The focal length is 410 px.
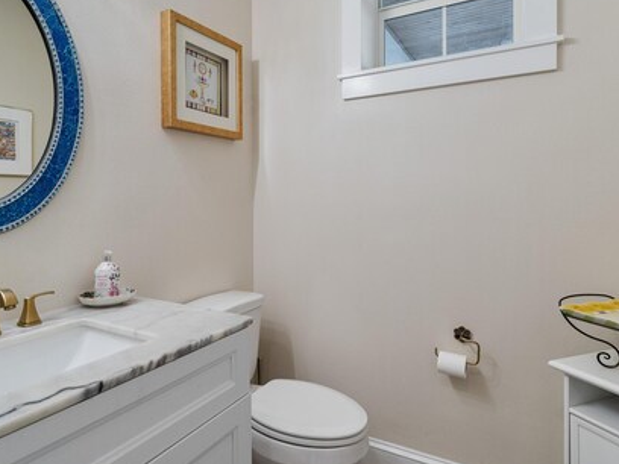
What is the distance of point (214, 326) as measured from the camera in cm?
107

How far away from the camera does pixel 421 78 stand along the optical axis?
64.6 inches

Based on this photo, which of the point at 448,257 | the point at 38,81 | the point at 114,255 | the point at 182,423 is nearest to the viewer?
the point at 182,423

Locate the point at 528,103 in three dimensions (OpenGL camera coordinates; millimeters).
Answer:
(793, 473, -1508)

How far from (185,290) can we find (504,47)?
5.08 ft

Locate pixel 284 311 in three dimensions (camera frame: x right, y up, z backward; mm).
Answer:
(-134, -390, -2050)

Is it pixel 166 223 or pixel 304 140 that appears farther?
pixel 304 140

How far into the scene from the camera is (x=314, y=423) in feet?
4.64

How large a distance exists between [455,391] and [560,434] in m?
0.35

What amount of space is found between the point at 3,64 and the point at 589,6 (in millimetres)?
1855

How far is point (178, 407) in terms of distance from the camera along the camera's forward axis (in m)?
0.93

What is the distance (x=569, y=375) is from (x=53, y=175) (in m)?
1.64

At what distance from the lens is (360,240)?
1.84 metres

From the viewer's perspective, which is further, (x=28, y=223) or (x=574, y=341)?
(x=574, y=341)

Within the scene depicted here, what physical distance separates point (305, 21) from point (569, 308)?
1579 millimetres

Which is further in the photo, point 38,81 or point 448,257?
point 448,257

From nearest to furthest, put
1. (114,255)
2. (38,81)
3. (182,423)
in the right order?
(182,423) < (38,81) < (114,255)

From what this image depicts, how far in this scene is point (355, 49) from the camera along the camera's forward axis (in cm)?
175

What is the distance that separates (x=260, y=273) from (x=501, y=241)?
3.67 ft

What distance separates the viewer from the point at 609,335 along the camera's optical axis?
148 centimetres

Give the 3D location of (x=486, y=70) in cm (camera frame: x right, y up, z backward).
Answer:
(66, 62, -154)

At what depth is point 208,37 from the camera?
5.48 feet

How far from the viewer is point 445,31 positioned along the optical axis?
176 centimetres
